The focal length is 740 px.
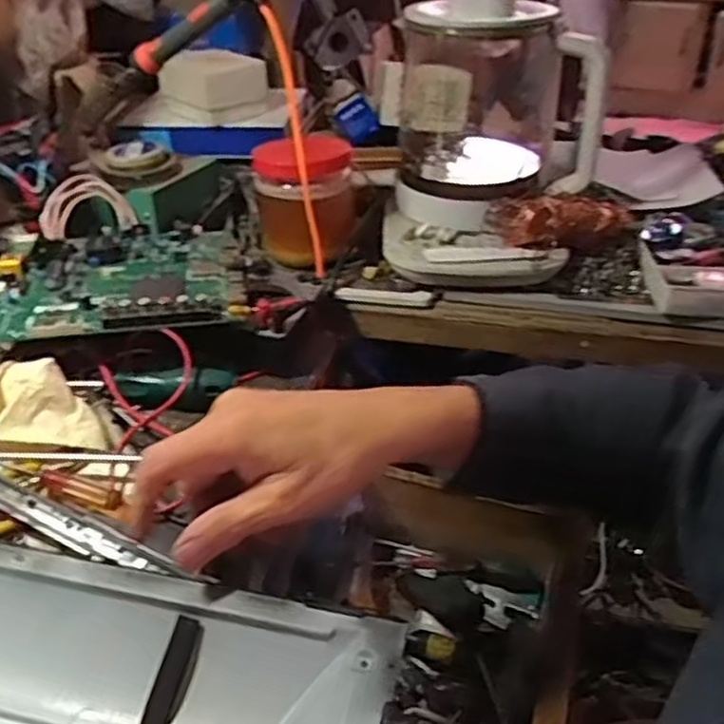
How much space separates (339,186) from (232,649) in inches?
17.64

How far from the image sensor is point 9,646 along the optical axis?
389 millimetres

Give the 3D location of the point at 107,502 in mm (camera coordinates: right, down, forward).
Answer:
(-162, 90, 472)

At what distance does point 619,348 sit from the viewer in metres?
0.622

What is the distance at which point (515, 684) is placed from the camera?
0.514 meters

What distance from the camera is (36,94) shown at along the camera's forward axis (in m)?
0.769

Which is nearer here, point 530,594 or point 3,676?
point 3,676

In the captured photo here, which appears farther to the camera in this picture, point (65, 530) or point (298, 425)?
point (65, 530)

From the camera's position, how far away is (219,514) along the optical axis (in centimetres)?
37.8

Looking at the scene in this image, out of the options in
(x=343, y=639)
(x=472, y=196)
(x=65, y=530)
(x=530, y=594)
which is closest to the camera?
(x=343, y=639)

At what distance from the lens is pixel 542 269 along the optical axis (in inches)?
25.49

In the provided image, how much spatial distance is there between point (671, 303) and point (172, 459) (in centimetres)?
43.2

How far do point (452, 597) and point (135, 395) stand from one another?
292mm

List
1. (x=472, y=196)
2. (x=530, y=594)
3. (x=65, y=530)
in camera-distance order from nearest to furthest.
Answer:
(x=65, y=530)
(x=530, y=594)
(x=472, y=196)

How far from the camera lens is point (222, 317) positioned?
0.568 metres

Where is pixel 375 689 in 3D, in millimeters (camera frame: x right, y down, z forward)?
(6, 152, 343)

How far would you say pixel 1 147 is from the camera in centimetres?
65.1

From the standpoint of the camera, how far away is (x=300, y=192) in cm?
66.6

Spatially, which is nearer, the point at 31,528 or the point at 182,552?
the point at 182,552

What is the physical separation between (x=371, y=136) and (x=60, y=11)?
353mm

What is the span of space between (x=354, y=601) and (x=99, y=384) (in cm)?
26.6

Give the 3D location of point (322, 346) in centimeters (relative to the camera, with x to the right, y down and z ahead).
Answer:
(-3.4, -1.4, 63.9)

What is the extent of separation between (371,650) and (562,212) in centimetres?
43.5
